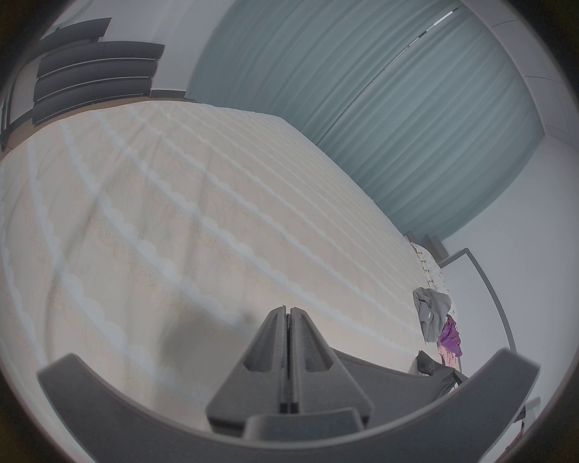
Quick one: depth of the surface at <149, 297>? (Unit: cm)
Answer: Close to 10.3 cm.
Depth to the surface at <382, 294>, please. (Unit: cm)
Answer: Somewhere near 34.5 cm.
The surface at <170, 303> nearer to the lens than the surface at <236, 206>? (Y/N)
Answer: Y
